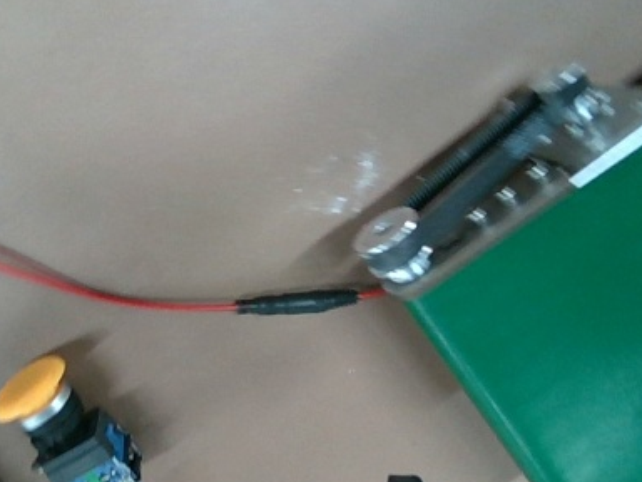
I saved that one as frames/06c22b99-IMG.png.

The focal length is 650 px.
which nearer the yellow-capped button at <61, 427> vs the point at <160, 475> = yellow-capped button at <61, 427>
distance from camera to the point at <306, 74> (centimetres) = 29.9
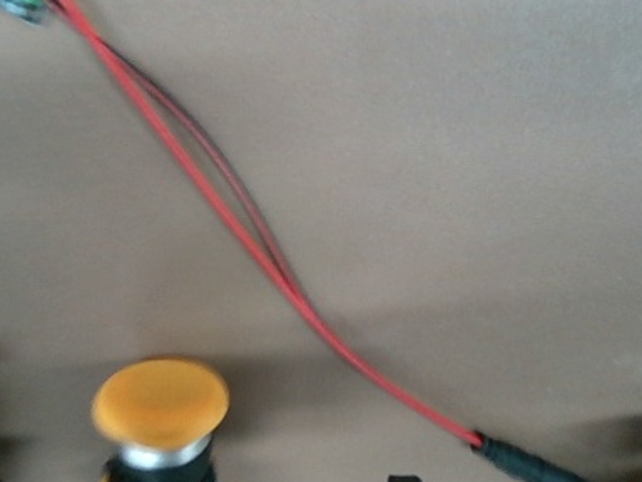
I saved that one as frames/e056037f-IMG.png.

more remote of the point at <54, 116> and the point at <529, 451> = point at <529, 451>
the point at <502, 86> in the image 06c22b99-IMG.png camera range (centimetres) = 32.1
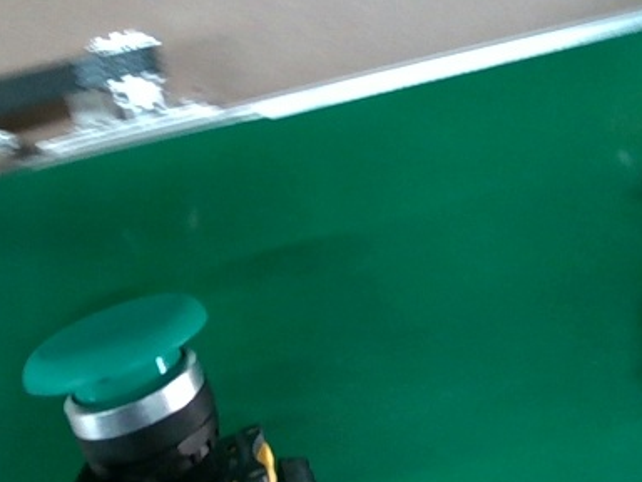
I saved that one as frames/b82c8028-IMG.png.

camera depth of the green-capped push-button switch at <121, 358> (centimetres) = 12.3
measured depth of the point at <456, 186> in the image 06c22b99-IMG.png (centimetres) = 26.9
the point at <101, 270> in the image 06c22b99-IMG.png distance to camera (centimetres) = 30.3
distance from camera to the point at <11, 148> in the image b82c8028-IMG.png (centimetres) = 17.1
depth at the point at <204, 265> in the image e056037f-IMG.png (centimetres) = 19.6
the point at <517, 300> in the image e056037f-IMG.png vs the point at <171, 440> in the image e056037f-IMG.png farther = point at <517, 300> in the image e056037f-IMG.png
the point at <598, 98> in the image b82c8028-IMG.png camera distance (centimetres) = 18.4
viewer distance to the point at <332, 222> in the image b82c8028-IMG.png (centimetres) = 18.1
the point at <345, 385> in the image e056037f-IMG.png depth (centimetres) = 21.5
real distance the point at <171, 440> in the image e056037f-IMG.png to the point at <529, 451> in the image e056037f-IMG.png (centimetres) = 12.5
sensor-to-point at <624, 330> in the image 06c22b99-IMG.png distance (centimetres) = 28.8
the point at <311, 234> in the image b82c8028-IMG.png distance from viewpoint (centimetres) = 18.2
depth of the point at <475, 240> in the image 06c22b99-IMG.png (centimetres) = 26.7
